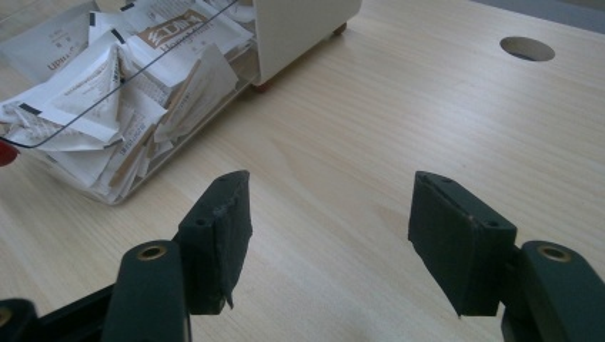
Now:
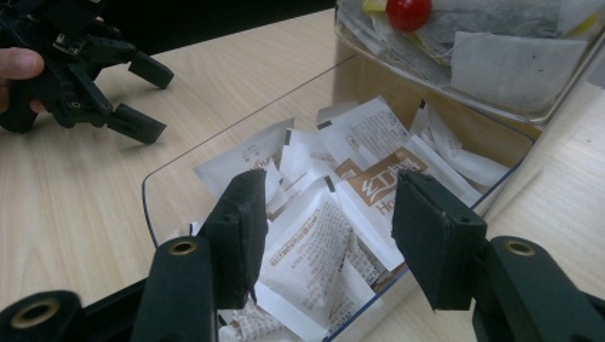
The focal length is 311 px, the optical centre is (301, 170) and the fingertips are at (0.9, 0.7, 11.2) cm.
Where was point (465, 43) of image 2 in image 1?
out of view
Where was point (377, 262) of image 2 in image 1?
[165, 88]
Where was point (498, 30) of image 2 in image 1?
out of view
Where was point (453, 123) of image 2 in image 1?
out of view
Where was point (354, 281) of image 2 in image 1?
[146, 103]
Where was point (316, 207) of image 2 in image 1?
[108, 54]
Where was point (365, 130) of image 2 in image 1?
[163, 5]
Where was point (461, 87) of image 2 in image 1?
out of view
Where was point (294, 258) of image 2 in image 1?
[86, 88]
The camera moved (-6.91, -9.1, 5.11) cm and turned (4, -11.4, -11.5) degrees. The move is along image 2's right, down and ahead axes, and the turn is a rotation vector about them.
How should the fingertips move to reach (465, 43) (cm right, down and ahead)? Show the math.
Same point in image 1: out of view, so can't triangulate
Depth by eye ≈ 12.0 cm
Right of the camera = (x − centre x) × depth / focal length = (465 − 301) × 12.0 / 311 = 6.3 cm
Down from the camera = (y − centre y) × depth / focal length = (43 − 170) × 12.0 / 311 = -4.9 cm
Offset = (right, down, depth) − fingertips = (6.3, -4.9, 12.0) − (0.9, 0.7, 11.2) = (5.4, -5.6, 0.8) cm
Would closing now pinch that exact spot? no
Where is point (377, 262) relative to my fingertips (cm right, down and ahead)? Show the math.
Same point in image 1: (165, 88)
Lens distortion: small
Without the rotation = (165, 88) rotated by (-4, 11.4, 11.5) degrees = (250, 97)
Parallax in y = 97 − 262 = -165 px
Pixels from centre = 97 − 170 = -73 px
Depth = (focal length × move down − pixels from centre × move ahead) / parallax = (311 × (-9.1) − (-73) × 5.11) / (-165) = (-2830.1 − (-373.03)) / (-165) = -2457.07 / (-165) = 14.9 cm
Right of the camera = (x − centre x) × depth / focal length = (377 − 301) × 14.9 / 311 = 3.6 cm
Down from the camera = (y − centre y) × depth / focal length = (262 − 170) × 14.9 / 311 = 4.4 cm
Offset = (right, down, depth) − fingertips = (3.6, 4.4, 14.9) − (0.9, 0.7, 11.2) = (2.7, 3.7, 3.7) cm
Would closing now pinch that exact spot? no
